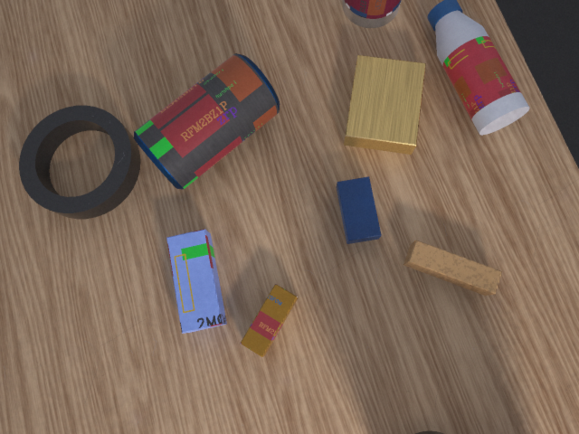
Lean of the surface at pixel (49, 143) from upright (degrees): 0
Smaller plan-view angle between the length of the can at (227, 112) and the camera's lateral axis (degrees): 40
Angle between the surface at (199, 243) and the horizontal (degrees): 0
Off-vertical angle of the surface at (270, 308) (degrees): 90
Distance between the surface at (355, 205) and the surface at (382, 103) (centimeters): 10.0
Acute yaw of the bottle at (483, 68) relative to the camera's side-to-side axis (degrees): 68
